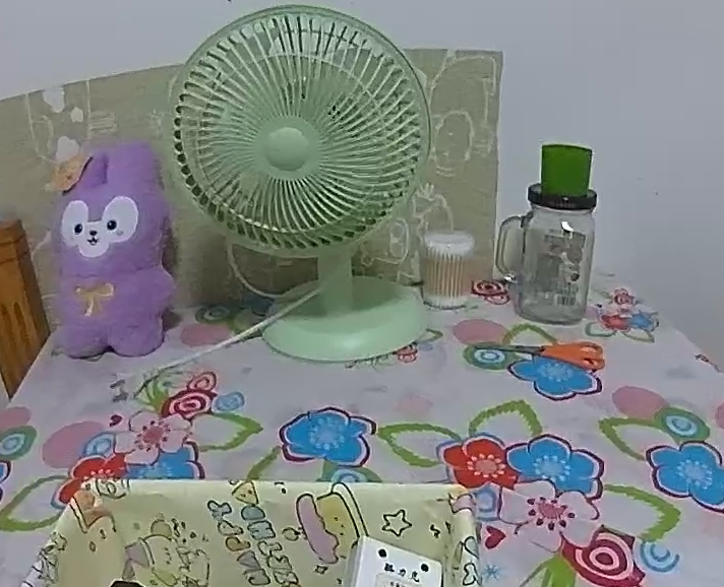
Q: Which is closer: the cotton swab jar at (447, 268), the green lid at (566, 171)?
A: The green lid is closer to the camera.
Q: Camera-to-purple plush at (110, 248) range?
A: It's 24 inches away.
Q: Can you tell how far the green desk fan at (308, 187) is from the camera?
A: It's roughly 19 inches from the lens.
